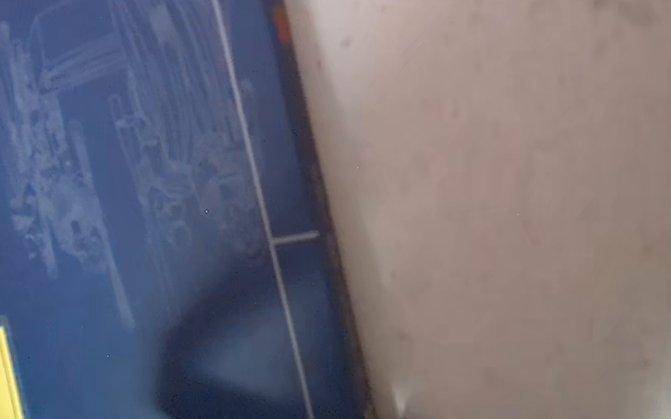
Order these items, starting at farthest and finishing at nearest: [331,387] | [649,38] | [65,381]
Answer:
[65,381], [331,387], [649,38]

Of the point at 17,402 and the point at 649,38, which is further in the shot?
the point at 17,402

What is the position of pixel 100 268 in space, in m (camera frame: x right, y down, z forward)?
(-0.053, 0.012, 0.110)

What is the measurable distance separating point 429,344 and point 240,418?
4.1 centimetres

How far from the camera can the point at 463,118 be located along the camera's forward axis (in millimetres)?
89

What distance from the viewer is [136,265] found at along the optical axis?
0.107 metres

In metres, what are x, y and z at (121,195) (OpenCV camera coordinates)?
(-0.046, -0.003, 0.104)

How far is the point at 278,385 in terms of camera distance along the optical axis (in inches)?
4.07

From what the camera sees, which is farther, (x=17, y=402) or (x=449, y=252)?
(x=17, y=402)

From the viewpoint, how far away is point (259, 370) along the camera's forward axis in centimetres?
10.4

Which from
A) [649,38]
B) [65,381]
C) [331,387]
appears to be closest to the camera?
[649,38]

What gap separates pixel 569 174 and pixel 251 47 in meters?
0.056

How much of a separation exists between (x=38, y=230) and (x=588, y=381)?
4.52 inches

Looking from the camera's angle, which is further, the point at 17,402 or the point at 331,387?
the point at 17,402

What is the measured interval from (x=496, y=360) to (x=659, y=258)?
2.9 cm

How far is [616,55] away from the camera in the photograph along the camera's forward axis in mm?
81

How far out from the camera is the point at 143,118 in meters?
0.098

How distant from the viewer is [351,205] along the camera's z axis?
99 millimetres

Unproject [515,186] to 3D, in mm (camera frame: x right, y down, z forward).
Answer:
(29, -4, 90)

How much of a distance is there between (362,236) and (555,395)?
1.59 inches

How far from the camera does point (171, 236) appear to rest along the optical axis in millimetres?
103

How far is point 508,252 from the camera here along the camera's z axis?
0.093 m

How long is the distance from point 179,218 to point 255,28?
0.039 meters
